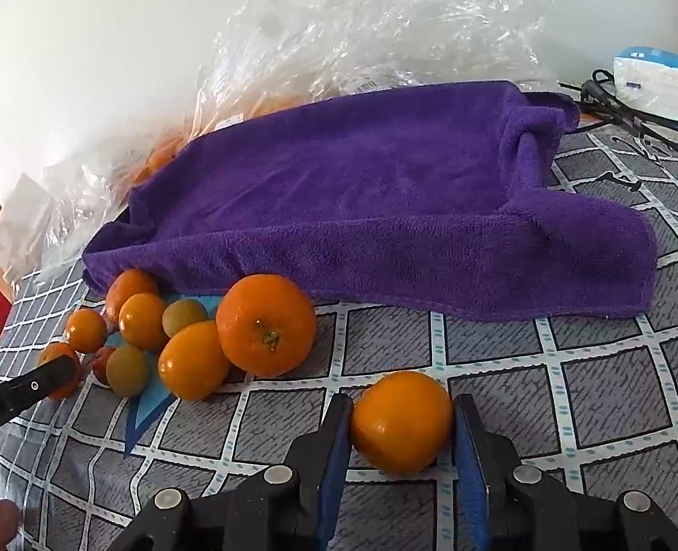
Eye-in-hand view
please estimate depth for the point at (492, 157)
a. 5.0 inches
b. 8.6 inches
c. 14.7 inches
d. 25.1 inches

b.

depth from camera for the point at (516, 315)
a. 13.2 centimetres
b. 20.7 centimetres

a.

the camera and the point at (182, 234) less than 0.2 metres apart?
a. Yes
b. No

b.

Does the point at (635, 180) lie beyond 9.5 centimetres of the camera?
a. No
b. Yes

b.

